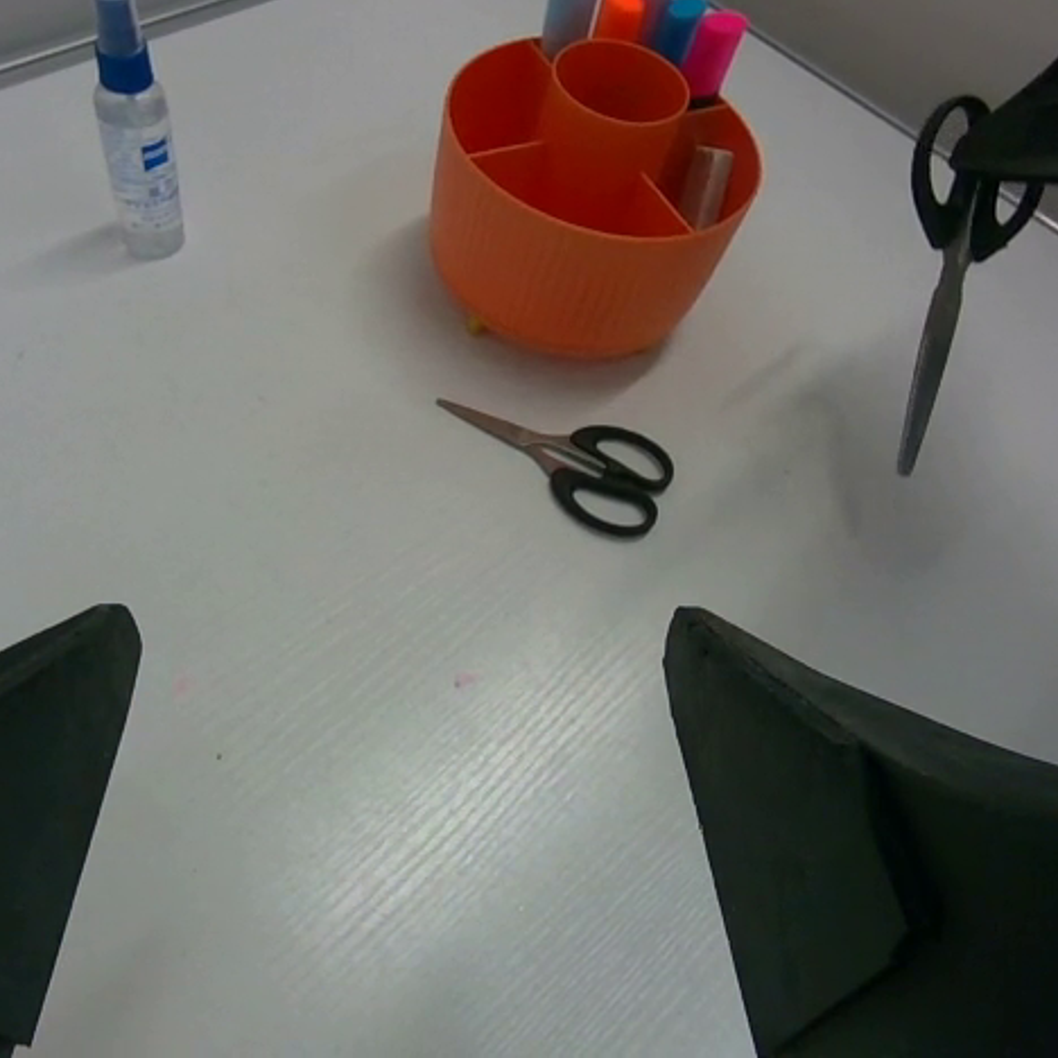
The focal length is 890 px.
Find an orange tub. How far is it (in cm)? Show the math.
Position in the image: (564, 245)
Edges: (572, 355), (617, 42)
Apparent size = sqrt((617 - 572)^2 + (355 - 42)^2) = 316 px
Actual size ≈ 14.2 cm
Depth = focal length * actual size / apparent size = 890 * 14.2 / 316 = 40.0 cm
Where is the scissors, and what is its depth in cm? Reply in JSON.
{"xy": [568, 457], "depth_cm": 41.7}
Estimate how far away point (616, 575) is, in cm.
38.8
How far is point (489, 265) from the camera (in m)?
0.397
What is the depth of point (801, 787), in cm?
9.5
